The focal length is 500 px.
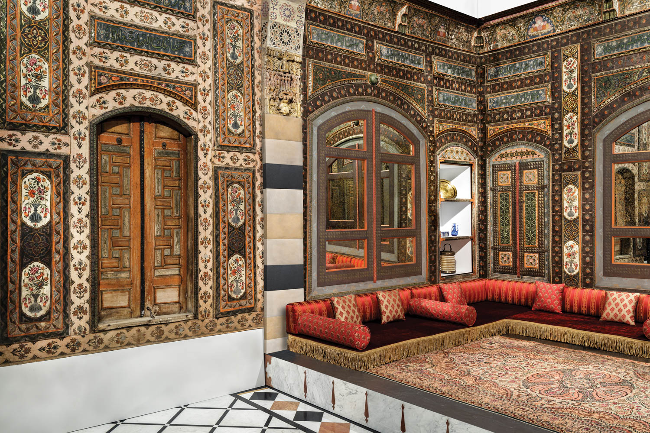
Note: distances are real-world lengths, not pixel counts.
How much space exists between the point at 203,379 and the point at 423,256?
11.3 ft

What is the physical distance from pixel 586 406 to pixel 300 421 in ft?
7.58

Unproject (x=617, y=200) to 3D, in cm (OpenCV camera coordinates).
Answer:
(490, -27, 833)

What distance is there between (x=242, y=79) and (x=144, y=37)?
3.45 feet

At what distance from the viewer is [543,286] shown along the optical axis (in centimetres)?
670

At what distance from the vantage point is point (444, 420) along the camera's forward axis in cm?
359

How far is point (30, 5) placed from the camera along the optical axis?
4055 millimetres

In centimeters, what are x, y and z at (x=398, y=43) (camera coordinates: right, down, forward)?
(99, -234, 672)

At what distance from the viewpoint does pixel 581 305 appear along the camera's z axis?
20.8 ft

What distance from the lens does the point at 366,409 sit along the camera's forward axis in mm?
4152

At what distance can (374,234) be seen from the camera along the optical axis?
20.9 feet

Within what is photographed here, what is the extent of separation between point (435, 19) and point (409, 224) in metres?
2.97

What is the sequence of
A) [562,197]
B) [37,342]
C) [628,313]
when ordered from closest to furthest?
[37,342] < [628,313] < [562,197]

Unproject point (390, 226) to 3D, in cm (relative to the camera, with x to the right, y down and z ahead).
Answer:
(88, 13, 668)

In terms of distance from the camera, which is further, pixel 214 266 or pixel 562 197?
pixel 562 197

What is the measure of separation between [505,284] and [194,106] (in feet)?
16.5

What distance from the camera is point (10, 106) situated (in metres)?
3.96

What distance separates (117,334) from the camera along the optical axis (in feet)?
14.6

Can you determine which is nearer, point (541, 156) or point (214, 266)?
point (214, 266)

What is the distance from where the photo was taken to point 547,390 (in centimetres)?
424

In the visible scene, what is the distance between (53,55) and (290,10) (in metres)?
2.47

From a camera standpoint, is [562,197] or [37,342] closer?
[37,342]

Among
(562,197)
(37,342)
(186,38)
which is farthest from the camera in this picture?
(562,197)
